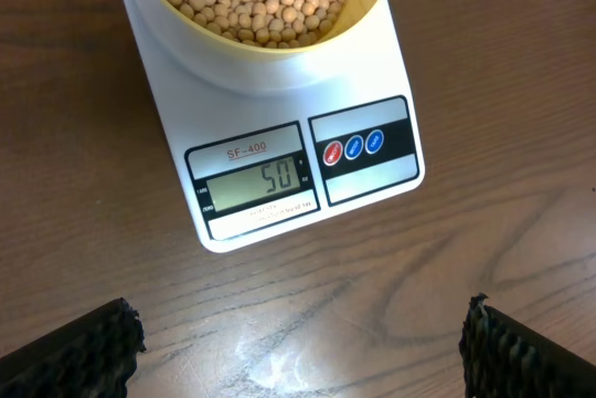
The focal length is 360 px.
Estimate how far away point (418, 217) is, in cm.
25.7
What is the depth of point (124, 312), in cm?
9.4
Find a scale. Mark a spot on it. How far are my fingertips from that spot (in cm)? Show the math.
Where the fingertips would meet: at (301, 326), depth ≈ 9.5 cm
Scale: at (295, 145), depth ≈ 21.1 cm
Ahead = object depth − fingertip depth = 21.1 − 9.5 = 11.6 cm
Right of the fingertips ≈ -0.5 cm
Down from the fingertips ≈ -6.5 cm
Distance = √(ahead² + right² + down²) = √(11.6² + (-0.5)² + (-6.5)²) = 13.3 cm
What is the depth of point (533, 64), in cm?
28.3
